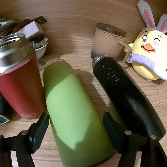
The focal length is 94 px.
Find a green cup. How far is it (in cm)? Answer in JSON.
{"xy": [74, 107], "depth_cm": 10.2}
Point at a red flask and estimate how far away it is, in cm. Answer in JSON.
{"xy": [15, 83], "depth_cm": 8.0}
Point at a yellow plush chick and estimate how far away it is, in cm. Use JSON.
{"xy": [152, 55], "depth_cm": 18.1}
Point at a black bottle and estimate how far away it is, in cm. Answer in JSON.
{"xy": [126, 93], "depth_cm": 13.5}
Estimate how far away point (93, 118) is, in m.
0.100
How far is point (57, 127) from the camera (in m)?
0.097
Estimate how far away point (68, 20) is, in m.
0.226
